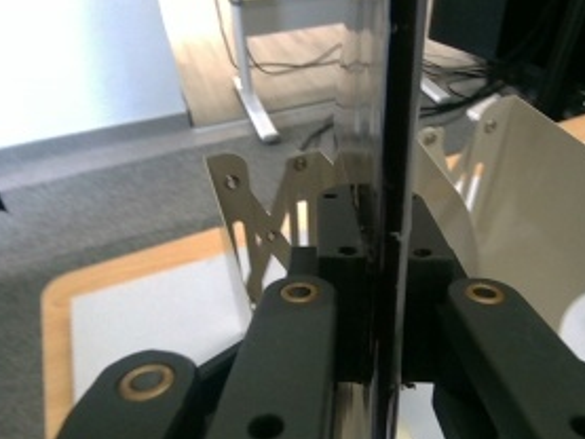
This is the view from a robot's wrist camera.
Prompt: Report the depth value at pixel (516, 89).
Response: approximately 1.93 meters

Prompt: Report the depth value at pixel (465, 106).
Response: approximately 1.89 meters

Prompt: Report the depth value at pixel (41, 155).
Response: approximately 1.70 meters

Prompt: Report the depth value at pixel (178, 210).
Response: approximately 1.50 meters

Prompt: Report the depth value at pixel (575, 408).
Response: approximately 0.05 meters

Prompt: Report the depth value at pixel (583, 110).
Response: approximately 1.68 meters

